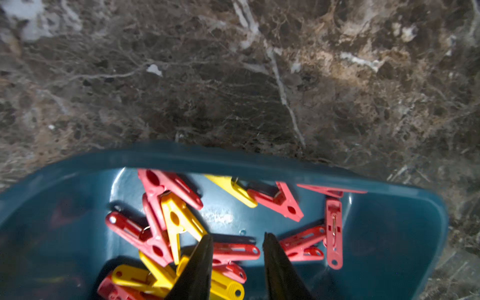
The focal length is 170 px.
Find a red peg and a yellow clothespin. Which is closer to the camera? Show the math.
Red peg: pixel (334, 204), depth ~ 15.9 cm
Yellow clothespin: pixel (180, 220), depth ~ 12.3 cm
Comparison: 12.3 < 15.9
Closer: yellow clothespin
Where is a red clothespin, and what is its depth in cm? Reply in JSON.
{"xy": [282, 203], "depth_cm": 14.0}
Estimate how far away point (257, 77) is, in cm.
12.5
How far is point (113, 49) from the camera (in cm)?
10.1
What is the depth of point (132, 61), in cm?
10.5
